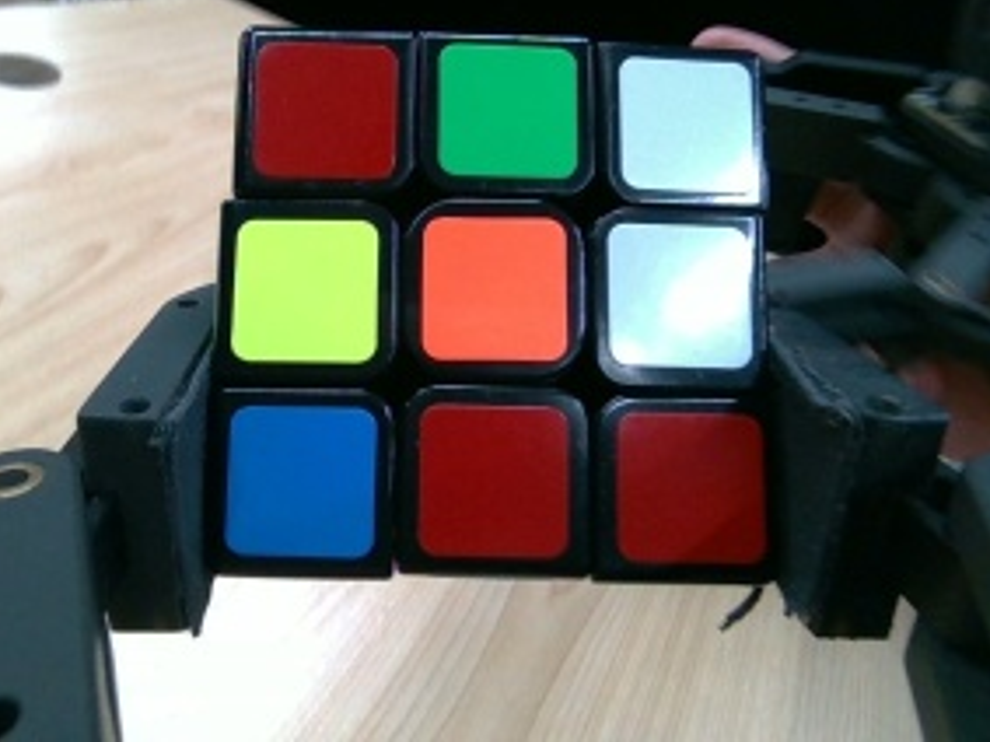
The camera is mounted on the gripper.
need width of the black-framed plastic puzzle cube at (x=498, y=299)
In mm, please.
60 millimetres
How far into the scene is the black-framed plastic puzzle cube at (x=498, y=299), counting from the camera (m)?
0.084 metres
